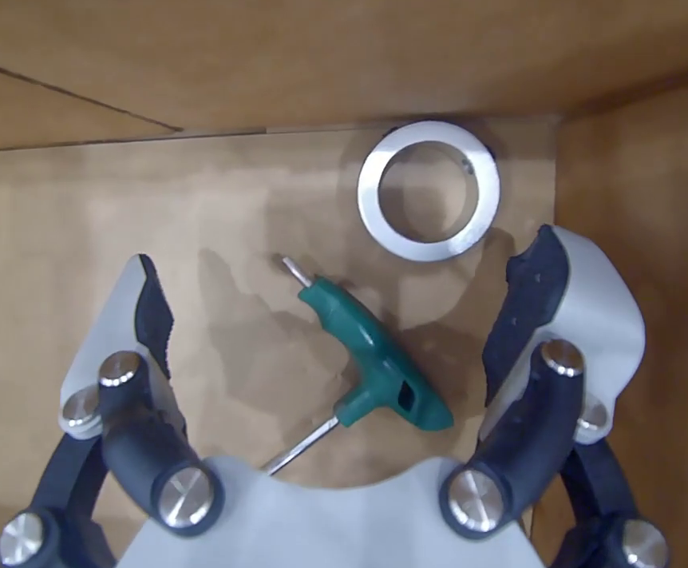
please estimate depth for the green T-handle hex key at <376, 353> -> 151 mm
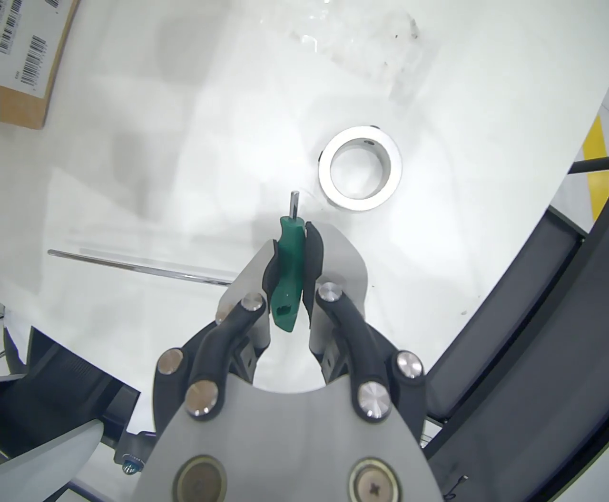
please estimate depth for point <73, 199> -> 170 mm
